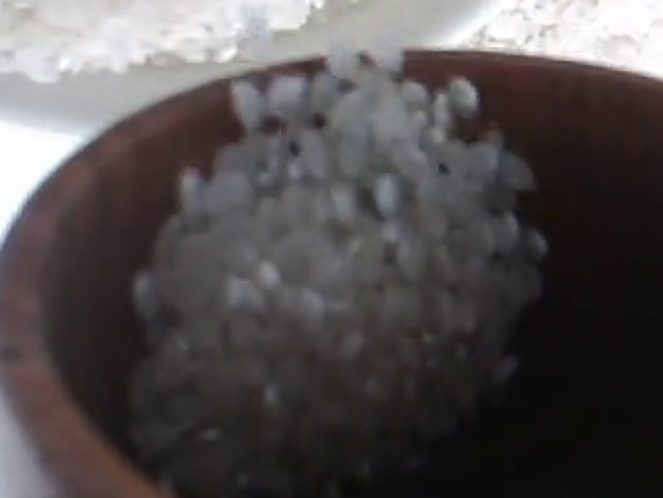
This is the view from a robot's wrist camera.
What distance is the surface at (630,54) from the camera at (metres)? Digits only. 0.203
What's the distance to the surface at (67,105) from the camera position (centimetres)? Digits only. 13.7
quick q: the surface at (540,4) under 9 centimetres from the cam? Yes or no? No.
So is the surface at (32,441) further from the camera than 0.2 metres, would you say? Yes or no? No.
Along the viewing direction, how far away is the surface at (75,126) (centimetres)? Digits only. 13.8
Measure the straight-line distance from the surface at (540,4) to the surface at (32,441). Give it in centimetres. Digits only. 14.7
